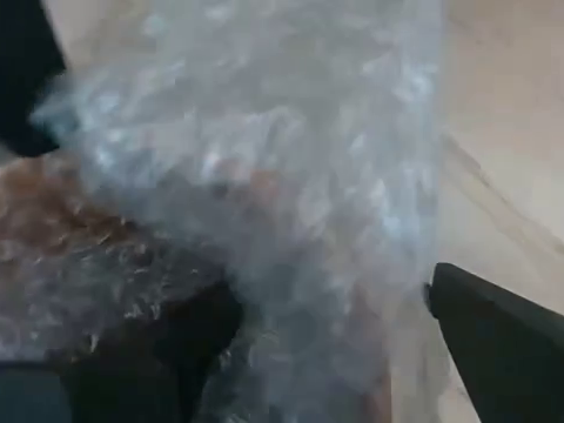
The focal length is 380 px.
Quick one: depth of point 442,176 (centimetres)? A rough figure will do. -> 13
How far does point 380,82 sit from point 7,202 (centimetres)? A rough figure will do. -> 12
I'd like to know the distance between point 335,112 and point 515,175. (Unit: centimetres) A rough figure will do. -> 7
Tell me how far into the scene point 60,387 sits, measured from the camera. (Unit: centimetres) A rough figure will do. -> 4
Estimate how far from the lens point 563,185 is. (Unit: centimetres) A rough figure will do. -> 12
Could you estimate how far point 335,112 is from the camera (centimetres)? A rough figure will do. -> 14
